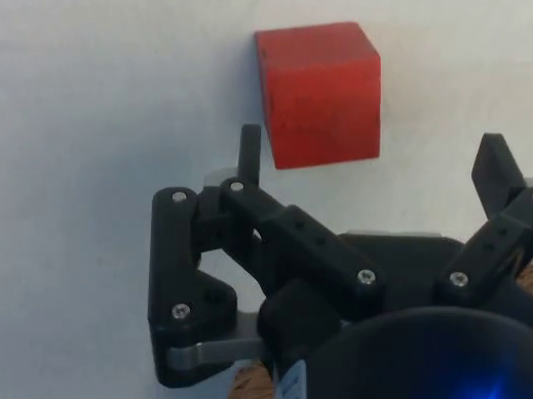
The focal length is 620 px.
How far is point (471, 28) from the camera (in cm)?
30.9
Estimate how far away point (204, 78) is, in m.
0.30
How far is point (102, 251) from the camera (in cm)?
35.9
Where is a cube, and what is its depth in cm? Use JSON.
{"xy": [319, 93], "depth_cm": 25.9}
